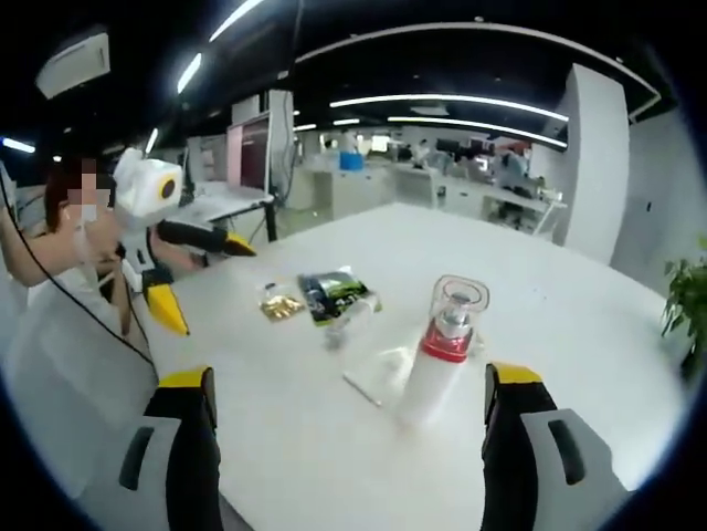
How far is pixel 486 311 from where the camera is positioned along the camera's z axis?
377 mm

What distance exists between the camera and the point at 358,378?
0.265m

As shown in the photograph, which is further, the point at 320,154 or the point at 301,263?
the point at 320,154

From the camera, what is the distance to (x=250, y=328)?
1.115ft

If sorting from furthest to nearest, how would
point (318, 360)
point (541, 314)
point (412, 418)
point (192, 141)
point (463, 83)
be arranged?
point (192, 141)
point (463, 83)
point (541, 314)
point (318, 360)
point (412, 418)

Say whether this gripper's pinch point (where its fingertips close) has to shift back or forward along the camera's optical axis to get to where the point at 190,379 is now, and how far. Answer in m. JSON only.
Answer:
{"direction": "back", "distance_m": 0.049}

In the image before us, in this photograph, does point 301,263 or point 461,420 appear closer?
point 461,420

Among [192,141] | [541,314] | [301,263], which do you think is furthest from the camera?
[192,141]

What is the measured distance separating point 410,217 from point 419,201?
1.147m

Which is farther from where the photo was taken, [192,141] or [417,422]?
[192,141]

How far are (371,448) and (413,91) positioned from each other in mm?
5287

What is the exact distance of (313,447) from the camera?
18.1 centimetres

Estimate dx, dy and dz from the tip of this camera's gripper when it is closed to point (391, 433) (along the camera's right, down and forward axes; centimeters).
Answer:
(3.2, 11.8, 6.9)

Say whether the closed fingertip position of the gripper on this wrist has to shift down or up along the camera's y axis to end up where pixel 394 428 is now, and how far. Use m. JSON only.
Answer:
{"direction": "down", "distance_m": 0.116}

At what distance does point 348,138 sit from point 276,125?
4.876 feet

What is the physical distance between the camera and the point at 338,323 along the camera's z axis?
0.318 metres

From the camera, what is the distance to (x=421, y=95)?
3.729 metres

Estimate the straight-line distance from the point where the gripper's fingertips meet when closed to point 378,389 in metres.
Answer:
0.154

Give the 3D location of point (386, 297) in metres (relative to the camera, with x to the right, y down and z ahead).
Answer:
(0.067, 0.056, 0.427)

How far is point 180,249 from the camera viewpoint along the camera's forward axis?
0.230 meters

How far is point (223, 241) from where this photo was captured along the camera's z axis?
264 millimetres

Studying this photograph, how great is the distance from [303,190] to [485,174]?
3.271 meters

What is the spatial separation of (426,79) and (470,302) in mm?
4766

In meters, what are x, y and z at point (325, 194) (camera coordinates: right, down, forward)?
(-0.388, -1.141, 3.566)

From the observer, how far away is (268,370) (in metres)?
0.270

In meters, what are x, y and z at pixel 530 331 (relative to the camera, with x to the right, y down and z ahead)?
(0.323, 0.116, 0.315)

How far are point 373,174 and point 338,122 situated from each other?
113.20 inches
